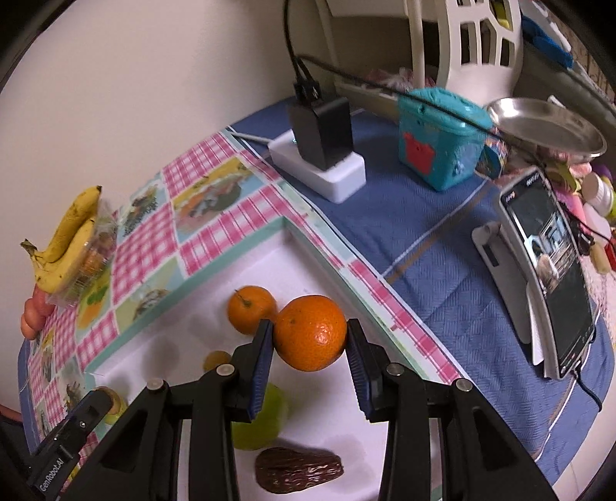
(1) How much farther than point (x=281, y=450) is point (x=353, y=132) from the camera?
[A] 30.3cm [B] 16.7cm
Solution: [B]
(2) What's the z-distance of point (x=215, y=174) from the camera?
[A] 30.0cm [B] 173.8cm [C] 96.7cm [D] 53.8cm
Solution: [A]
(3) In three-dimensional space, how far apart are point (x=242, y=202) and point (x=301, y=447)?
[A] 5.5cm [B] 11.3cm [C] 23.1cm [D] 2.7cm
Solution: [C]
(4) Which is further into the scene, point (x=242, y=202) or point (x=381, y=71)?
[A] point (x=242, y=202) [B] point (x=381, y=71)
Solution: [B]
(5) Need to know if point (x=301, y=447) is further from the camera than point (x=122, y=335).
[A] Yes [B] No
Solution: [B]
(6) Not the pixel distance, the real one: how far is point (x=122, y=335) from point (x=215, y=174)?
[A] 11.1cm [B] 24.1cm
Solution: [B]
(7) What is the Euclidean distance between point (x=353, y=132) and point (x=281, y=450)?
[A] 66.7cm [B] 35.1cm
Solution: [B]
